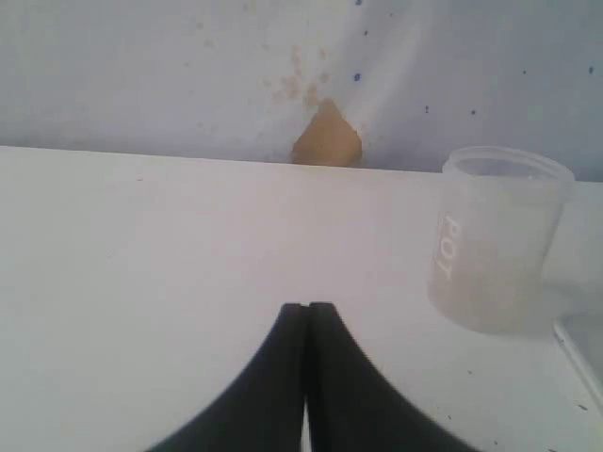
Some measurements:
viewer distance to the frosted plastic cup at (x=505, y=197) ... 33 cm.
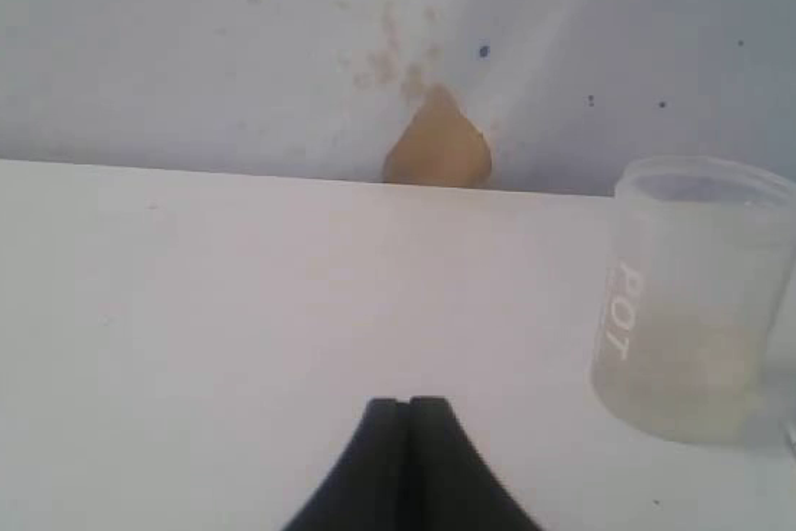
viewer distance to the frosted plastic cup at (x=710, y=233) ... 34 cm.
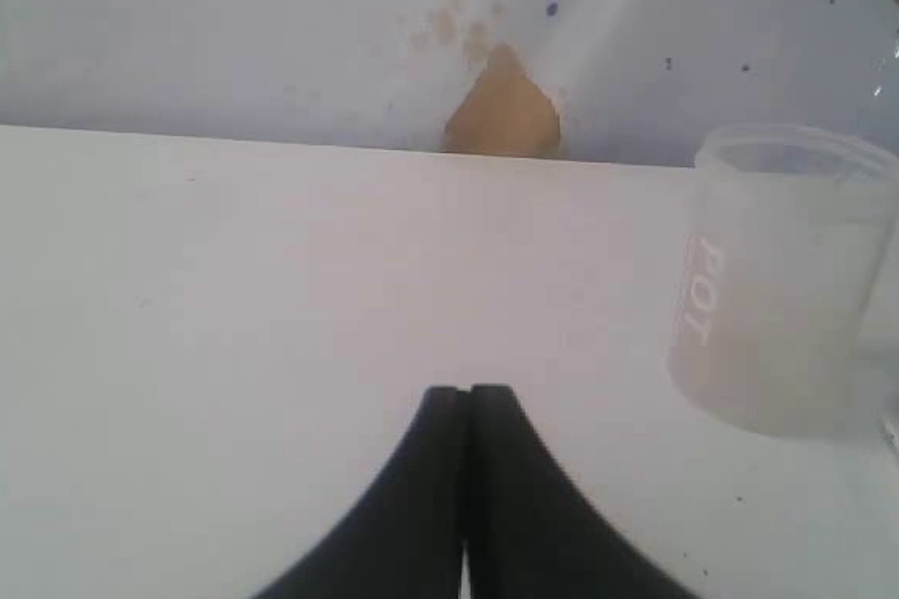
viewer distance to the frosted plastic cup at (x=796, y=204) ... 34 cm.
